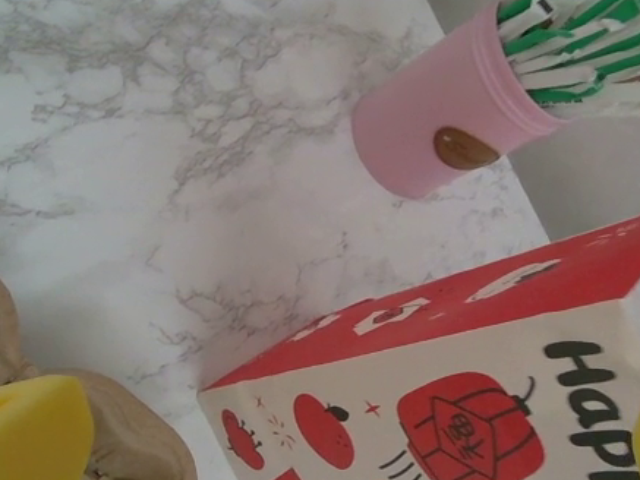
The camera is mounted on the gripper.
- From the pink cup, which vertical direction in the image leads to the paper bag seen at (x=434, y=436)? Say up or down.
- down
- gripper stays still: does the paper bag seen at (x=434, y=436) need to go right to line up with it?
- no
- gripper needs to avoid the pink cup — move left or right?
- left
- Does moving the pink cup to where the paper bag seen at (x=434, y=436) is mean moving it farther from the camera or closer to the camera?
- closer
